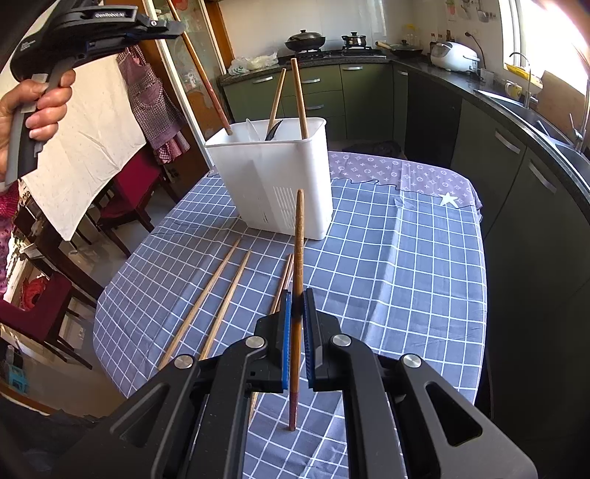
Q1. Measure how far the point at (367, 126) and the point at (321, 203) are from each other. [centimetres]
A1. ~169.7 cm

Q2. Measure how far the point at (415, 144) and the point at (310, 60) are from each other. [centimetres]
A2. ~95.4 cm

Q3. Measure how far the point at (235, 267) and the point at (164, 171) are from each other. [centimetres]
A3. ~149.6 cm

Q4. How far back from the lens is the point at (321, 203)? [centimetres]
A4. ~26.8 cm

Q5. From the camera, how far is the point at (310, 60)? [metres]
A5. ~1.239 m

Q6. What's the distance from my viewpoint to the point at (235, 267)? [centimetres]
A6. ~32.1 cm

